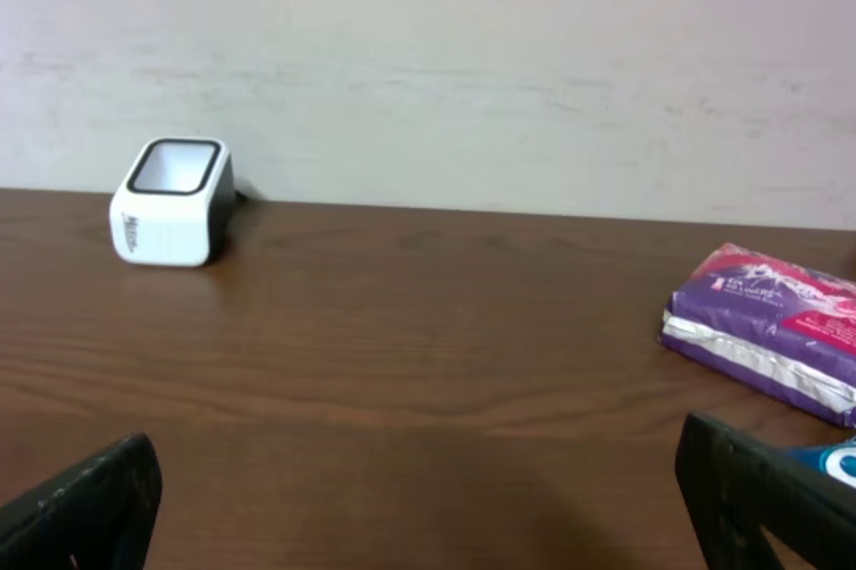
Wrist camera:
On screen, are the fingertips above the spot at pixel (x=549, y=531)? yes
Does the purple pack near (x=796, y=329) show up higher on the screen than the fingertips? yes
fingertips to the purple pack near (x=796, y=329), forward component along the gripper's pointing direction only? 0.224 meters
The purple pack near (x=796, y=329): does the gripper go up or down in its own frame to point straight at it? down
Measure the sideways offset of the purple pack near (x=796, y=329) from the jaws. 0.257 meters to the right
